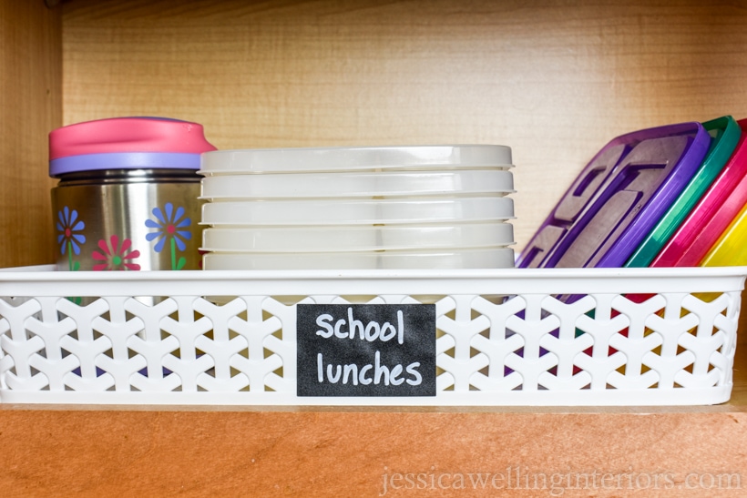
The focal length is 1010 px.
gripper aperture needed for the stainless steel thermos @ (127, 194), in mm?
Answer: 97
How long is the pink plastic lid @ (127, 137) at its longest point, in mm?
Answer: 96
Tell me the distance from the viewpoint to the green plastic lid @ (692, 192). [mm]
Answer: 585
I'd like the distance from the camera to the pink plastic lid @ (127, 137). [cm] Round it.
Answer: 63
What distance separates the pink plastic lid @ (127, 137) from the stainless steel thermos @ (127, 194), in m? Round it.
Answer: 0.03
